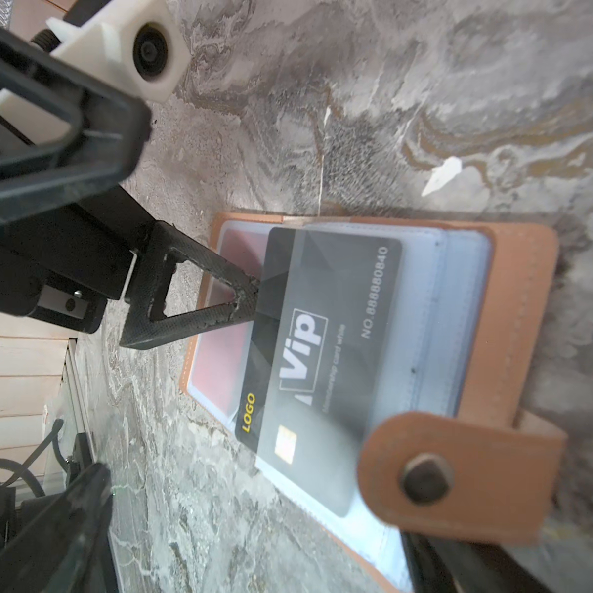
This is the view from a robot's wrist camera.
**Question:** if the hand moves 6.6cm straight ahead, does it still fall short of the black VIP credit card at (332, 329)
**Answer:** No.

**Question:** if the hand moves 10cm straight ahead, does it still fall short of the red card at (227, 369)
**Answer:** No.

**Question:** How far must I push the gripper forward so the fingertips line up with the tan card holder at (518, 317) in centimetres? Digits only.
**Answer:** 0.7

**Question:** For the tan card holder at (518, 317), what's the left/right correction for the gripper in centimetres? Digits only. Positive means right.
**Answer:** +6.3

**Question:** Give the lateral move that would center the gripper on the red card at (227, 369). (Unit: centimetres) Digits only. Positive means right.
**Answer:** -1.4

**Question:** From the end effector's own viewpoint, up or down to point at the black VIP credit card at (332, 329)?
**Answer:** up

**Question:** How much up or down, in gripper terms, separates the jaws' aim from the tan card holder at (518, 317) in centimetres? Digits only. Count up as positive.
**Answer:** +4.7

